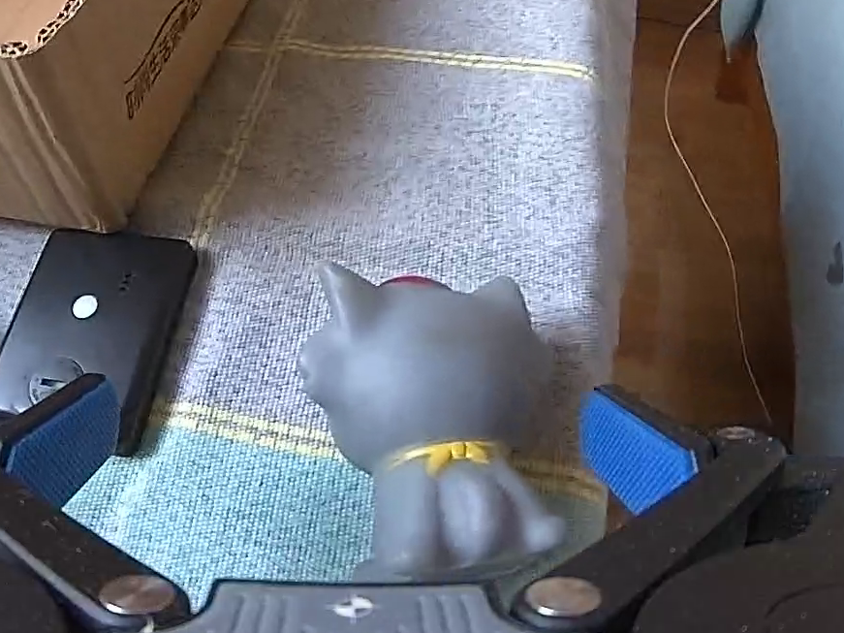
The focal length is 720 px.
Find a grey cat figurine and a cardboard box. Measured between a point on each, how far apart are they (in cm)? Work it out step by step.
Grey cat figurine: pixel (427, 378), depth: about 14.5 cm
Cardboard box: pixel (14, 72), depth: about 16.3 cm
Gap across the image: about 12.2 cm
Depth gap = 16.3 - 14.5 = 1.8 cm
Straight-line distance = sqrt(gap across the image^2 + depth gap^2) = sqrt(12.2^2 + 1.8^2) = 12.3 cm
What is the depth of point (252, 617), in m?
0.054
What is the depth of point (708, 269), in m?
0.827
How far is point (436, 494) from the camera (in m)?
0.127
